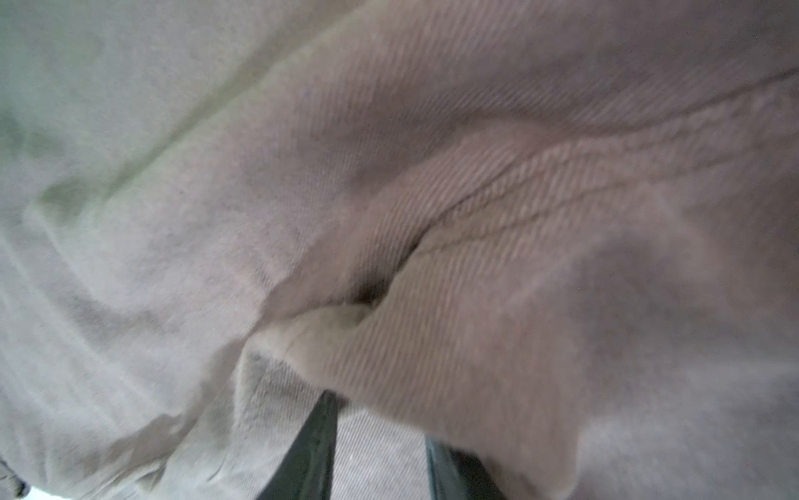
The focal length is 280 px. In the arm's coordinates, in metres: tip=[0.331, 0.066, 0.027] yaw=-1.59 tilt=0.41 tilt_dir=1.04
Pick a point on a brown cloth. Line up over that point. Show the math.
Brown cloth: pixel (559, 134)
Where the gripper would land: (385, 388)
Offset right in the image: about 0.043 m
Offset up in the image: about 0.080 m
Image right, in the arm's axes = (cos(yaw), sin(yaw)) = (cos(-1.59), sin(-1.59)) = (-0.019, -1.000)
Image up, in the arm's axes = (-sin(yaw), cos(yaw)) = (1.000, -0.019)
Move = offset right * image right + offset up * image up = 0.043 * (-0.019, -1.000) + 0.080 * (1.000, -0.019) = (0.079, -0.045) m
Target = tip + move = (0.331, 0.066) + (0.079, -0.045) = (0.410, 0.021) m
Length of the move = sqrt(0.079^2 + (-0.045)^2) = 0.091 m
Lined up to begin with (within 0.02 m)? 0.091 >= 0.02, so no
